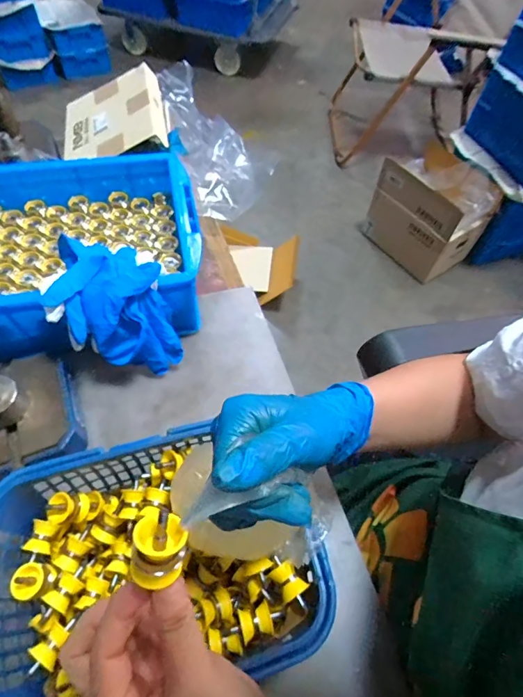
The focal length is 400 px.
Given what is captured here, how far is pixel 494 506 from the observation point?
294 mm

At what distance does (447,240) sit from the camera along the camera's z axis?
1.225 m

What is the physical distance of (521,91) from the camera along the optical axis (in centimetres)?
103.1

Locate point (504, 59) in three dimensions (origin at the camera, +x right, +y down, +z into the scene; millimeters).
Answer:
(615, -731, 1024)

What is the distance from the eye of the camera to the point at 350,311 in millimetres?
1279

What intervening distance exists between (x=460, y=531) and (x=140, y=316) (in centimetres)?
34.6

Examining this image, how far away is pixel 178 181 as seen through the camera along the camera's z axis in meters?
0.520

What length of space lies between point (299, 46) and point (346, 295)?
5.203ft

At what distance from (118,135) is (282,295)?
72.7 cm

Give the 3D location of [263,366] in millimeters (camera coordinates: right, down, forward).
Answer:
(3, 23, 515)

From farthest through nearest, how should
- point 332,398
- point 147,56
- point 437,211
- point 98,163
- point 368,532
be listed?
1. point 147,56
2. point 437,211
3. point 98,163
4. point 368,532
5. point 332,398

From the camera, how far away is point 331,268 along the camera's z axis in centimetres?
133.2

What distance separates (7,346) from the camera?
1.560 ft

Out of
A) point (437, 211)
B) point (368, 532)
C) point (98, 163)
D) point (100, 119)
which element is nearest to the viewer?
point (368, 532)

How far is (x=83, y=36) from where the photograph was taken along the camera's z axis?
1762 mm

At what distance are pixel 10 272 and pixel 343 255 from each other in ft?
3.477

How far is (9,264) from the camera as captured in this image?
0.492 metres

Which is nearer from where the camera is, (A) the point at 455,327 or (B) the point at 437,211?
(A) the point at 455,327

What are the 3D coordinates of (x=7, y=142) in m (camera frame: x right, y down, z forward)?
(-0.381, -0.309, 0.608)

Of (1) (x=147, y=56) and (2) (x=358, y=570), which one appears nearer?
(2) (x=358, y=570)

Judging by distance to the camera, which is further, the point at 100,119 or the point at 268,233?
the point at 268,233

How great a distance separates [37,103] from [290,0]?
122.3 cm

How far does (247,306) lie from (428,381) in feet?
0.923
